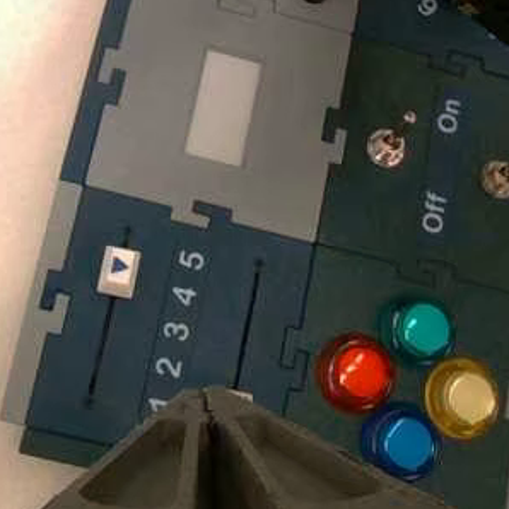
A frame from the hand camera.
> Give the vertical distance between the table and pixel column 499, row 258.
Around 8.7 cm.
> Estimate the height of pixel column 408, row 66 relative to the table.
Around 8.7 cm.
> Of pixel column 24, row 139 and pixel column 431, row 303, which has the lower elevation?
Pixel column 24, row 139.
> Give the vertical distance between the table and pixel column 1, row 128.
Around 0.0 cm.
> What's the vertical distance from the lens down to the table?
Around 38.4 cm.
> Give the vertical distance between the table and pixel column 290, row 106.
Around 8.7 cm.
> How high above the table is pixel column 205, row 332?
Around 8.8 cm.
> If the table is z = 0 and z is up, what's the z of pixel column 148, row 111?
Around 8.8 cm.
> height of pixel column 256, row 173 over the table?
Around 8.7 cm.
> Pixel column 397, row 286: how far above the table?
Around 8.7 cm.
